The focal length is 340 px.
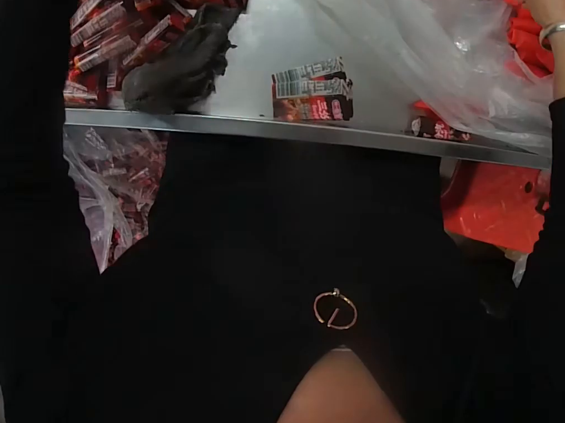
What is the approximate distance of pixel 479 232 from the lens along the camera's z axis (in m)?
0.597

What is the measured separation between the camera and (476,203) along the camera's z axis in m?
0.587

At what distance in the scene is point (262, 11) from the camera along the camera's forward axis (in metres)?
0.349

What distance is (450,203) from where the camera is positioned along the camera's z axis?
661 mm

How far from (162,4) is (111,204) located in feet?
2.144

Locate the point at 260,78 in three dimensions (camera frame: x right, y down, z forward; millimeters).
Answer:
(-31, -151, 374)

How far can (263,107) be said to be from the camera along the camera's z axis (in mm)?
382

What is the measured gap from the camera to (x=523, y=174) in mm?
566

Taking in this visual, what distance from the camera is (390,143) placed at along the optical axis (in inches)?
15.66

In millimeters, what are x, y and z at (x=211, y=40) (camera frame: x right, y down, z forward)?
(-88, -182, 340)

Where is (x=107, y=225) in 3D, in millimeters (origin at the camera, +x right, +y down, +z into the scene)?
(-498, 52, 873)

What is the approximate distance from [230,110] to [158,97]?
87 millimetres

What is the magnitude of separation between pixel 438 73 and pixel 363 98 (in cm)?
10.0

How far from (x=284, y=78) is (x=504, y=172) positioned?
0.480 meters

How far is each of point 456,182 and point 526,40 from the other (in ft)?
1.194

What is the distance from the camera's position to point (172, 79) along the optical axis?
13.10 inches

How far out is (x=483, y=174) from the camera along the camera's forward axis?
0.573m
